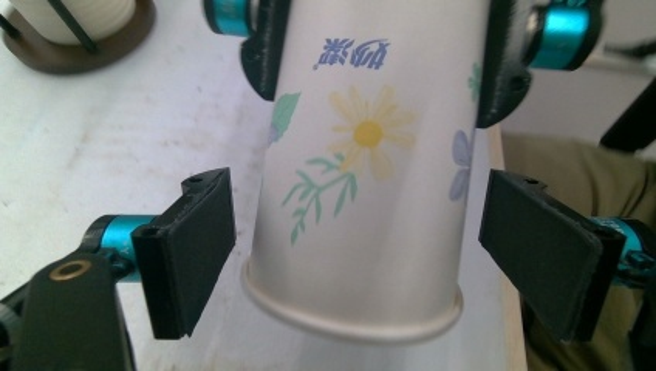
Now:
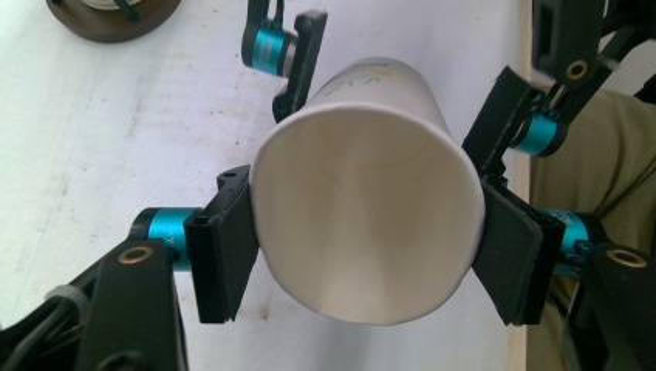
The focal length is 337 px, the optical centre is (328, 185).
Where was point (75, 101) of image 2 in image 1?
[11, 131]
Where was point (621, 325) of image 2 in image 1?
on the gripper
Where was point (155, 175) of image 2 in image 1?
[91, 210]
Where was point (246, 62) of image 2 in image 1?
moved
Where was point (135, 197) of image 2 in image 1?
[62, 234]
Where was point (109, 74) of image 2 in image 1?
[56, 105]
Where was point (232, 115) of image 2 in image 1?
[189, 146]
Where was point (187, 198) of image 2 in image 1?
hidden
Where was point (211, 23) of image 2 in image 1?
[175, 60]
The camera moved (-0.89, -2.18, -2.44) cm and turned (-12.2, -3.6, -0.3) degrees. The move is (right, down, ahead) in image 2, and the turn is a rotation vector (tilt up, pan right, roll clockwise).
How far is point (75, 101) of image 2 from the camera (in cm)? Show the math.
Same point in image 1: (11, 131)
Lens distortion: small
Without the rotation = (11, 131) rotated by (12.2, 3.6, 0.3) degrees = (33, 57)
Disparity in y = 57 - 101 = -44 px
Pixels from centre = 57 - 185 = -128 px
Depth = (focal length × move down - pixels from centre × move ahead) / disparity = (337 × (-2.18) - (-128) × (-2.44)) / (-44) = (-734.66 - 312.32) / (-44) = -1046.98 / (-44) = 23.8 cm
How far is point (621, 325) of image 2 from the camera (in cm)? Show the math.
Same point in image 1: it moves with the camera, so can't triangulate
Depth by eye ≈ 5.2 cm
